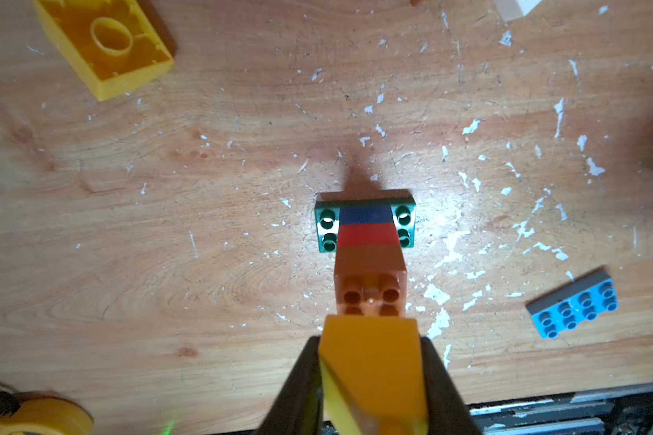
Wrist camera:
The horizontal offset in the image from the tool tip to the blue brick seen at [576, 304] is 16.6 cm to the right.
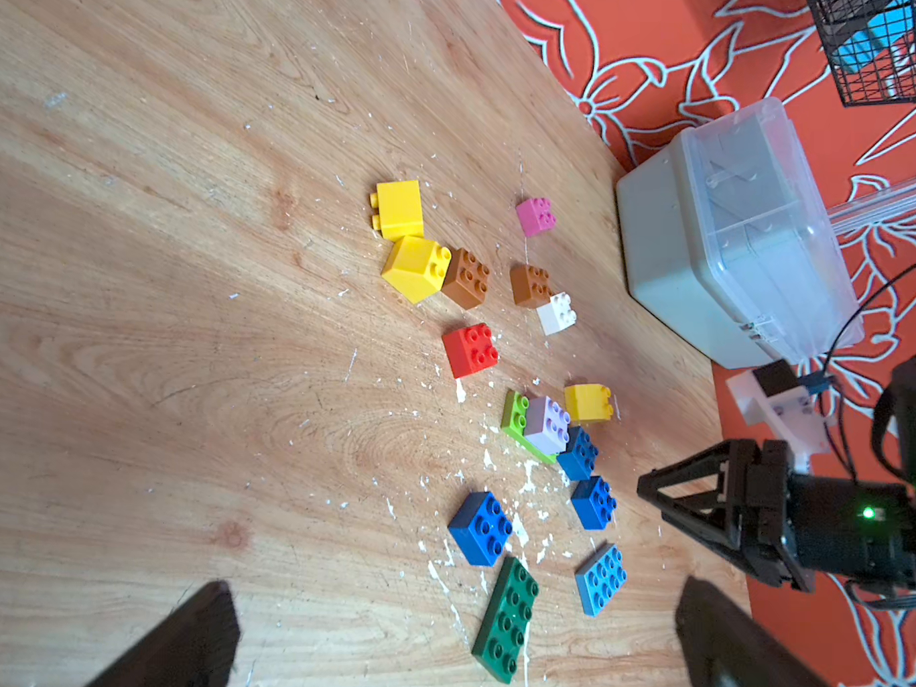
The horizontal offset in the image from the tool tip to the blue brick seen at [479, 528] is 1.7 cm to the right.
